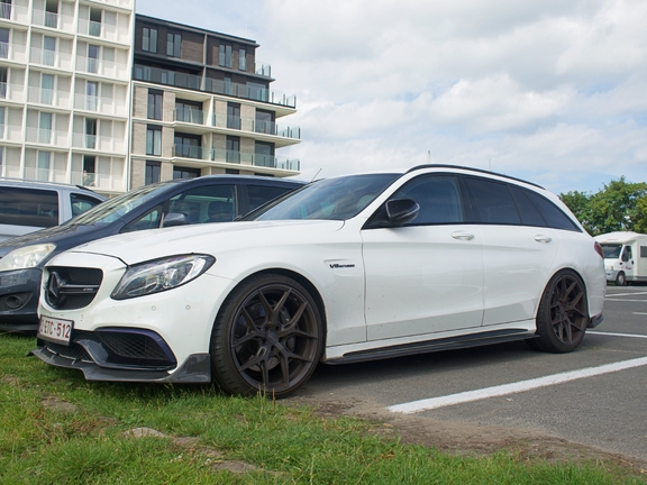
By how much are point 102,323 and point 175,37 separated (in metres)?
58.0

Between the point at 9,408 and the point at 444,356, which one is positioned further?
the point at 444,356

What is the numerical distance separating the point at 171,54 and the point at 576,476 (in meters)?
59.1

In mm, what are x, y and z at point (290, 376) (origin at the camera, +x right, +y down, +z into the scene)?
(-210, 848, 4229)

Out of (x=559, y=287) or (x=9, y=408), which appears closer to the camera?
(x=9, y=408)

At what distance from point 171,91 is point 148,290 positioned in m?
54.1

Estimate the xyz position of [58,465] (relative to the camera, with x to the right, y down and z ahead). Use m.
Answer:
(-1.04, 0.88, 2.64)

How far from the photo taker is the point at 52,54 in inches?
1982

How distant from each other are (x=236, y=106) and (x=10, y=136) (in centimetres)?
1837

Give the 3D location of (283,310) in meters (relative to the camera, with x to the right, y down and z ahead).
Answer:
(-0.25, 0.43, 4.26)

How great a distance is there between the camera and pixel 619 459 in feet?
9.91

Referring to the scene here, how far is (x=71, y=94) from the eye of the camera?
50.7m

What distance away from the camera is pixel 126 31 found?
53488 millimetres

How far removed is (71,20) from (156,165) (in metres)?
12.6

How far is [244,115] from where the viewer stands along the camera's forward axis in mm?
58673

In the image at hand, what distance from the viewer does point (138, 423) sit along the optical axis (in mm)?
3314

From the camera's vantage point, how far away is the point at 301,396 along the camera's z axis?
4.27m

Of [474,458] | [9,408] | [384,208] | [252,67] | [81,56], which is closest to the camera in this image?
[474,458]

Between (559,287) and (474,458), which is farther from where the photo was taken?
(559,287)

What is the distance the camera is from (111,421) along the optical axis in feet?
11.1

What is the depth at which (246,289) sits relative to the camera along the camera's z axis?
4.03 meters

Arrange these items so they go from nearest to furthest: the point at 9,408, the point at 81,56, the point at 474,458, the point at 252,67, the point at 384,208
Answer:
the point at 474,458
the point at 9,408
the point at 384,208
the point at 81,56
the point at 252,67

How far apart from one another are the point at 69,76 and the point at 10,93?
446 centimetres
